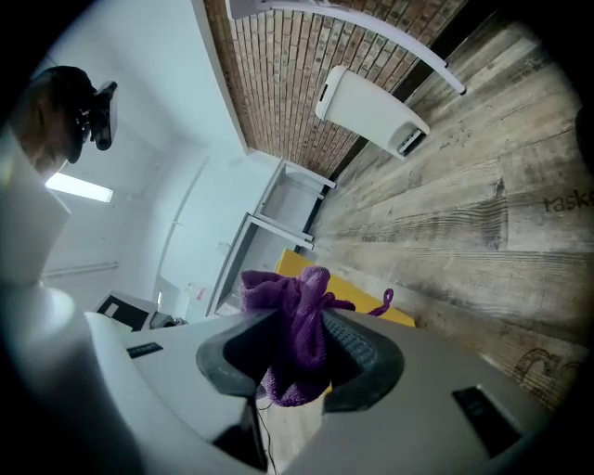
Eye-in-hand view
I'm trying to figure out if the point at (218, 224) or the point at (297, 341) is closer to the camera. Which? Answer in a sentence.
Checking the point at (218, 224) against the point at (297, 341), the one with less depth is the point at (297, 341).

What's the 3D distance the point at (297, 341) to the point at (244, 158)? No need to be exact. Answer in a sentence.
The 3D distance between the point at (297, 341) and the point at (244, 158) comes to 252 cm.

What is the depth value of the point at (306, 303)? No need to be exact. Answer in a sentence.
Relative to the camera, the point at (306, 303) sits at a depth of 10 cm.

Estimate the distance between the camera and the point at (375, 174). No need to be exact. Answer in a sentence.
From where the picture was taken, the point at (375, 174) is about 68 cm away.

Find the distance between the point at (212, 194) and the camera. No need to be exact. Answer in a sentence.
Measured from the camera, the point at (212, 194) is 194 cm away.

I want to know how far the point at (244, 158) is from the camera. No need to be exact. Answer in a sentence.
The distance from the camera to the point at (244, 158) is 199 cm.

